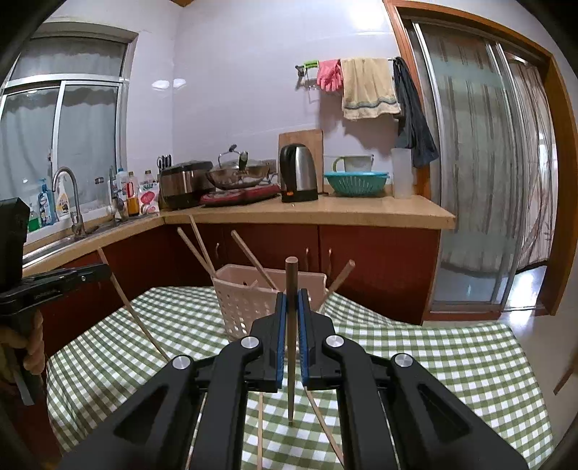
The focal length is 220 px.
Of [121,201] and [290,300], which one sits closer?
[290,300]

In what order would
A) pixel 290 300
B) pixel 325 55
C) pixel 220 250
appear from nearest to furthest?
pixel 290 300, pixel 220 250, pixel 325 55

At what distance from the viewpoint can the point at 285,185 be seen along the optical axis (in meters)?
0.820

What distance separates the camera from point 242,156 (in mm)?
727

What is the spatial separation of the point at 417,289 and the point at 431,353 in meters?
0.337

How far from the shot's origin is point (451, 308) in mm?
1247

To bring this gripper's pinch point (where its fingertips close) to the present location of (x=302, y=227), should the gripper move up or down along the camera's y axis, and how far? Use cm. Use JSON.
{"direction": "up", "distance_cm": 8.9}

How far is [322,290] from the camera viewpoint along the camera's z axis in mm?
331

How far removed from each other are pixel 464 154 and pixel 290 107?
113.1 centimetres

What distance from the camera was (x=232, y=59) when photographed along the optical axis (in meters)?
1.095

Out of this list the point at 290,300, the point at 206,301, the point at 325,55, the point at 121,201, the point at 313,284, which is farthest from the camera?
the point at 121,201

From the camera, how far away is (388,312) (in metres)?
0.663

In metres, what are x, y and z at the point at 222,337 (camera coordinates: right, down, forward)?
(-0.140, 0.191, 0.414)

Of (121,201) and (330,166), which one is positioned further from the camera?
(121,201)

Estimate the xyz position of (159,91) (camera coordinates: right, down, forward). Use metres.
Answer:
(-1.043, -1.221, 1.223)

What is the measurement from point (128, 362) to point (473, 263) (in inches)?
71.73

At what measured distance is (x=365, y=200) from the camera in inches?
31.18

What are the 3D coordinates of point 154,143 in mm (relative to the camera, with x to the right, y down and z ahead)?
(-1027, -762, 1319)

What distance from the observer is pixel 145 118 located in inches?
46.48

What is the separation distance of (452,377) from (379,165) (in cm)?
102.6

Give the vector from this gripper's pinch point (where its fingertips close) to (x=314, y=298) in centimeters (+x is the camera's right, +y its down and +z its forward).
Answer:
(3.7, 5.0, 21.6)

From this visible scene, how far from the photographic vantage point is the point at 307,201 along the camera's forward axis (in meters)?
0.833

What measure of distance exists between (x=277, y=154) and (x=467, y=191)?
4.080ft

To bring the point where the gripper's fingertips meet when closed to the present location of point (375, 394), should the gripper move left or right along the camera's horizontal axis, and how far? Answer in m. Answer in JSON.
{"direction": "right", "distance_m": 0.023}

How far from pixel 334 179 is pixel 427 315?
1.170 meters

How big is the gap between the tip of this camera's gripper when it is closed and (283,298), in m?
0.019
